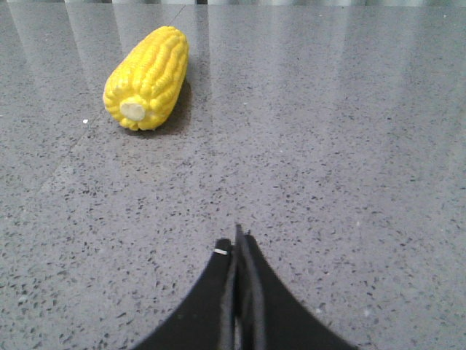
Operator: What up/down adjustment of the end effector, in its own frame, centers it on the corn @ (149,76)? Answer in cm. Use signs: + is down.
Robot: -4.1
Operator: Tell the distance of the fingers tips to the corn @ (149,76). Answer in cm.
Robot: 17.8
